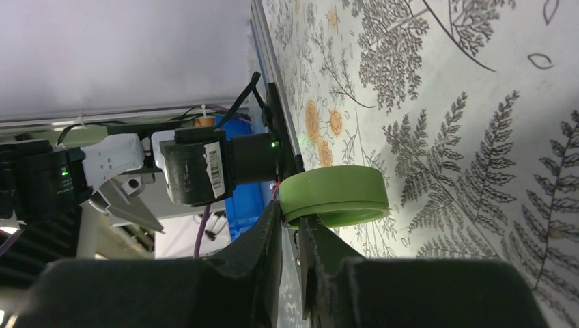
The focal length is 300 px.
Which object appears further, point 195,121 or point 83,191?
point 195,121

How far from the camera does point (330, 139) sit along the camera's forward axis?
8.94 inches

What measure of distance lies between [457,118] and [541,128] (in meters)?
0.028

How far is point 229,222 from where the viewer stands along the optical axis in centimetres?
65.7

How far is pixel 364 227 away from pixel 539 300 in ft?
0.349

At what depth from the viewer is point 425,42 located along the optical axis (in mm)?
115

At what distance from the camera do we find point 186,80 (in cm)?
64.1

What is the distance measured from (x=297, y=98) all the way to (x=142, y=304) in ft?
0.938

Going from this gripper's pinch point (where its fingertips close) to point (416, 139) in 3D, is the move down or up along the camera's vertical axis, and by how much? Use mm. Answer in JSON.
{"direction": "up", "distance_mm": 30}

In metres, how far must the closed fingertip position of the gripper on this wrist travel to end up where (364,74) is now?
0.082

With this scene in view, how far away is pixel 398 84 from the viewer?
13.4cm

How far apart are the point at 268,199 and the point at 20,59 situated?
51.2 centimetres

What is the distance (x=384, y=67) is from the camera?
0.143 metres

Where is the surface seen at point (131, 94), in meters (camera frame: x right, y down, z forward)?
(-0.352, -0.159, 0.642)

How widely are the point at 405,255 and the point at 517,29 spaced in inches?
4.13

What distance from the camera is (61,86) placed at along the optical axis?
58.7cm

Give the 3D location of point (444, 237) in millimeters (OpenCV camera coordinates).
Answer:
(61, 28, 117)

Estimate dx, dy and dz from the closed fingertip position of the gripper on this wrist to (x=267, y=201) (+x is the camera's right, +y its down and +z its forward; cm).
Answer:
(-5.0, 5.3, 46.6)

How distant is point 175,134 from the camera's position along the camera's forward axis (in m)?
0.320

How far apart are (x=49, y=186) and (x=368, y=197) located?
34.6 cm

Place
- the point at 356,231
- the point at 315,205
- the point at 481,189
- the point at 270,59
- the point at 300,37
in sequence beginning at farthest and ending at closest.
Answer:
the point at 270,59 → the point at 300,37 → the point at 356,231 → the point at 315,205 → the point at 481,189

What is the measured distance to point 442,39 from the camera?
0.105 metres

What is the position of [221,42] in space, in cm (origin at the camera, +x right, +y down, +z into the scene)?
(-13.8, -24.5, 57.5)

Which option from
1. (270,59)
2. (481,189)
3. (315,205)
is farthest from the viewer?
(270,59)

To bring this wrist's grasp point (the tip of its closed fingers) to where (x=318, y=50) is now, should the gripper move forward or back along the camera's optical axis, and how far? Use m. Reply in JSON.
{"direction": "forward", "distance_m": 0.079}

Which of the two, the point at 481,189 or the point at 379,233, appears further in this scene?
the point at 379,233

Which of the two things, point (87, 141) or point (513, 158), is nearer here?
point (513, 158)
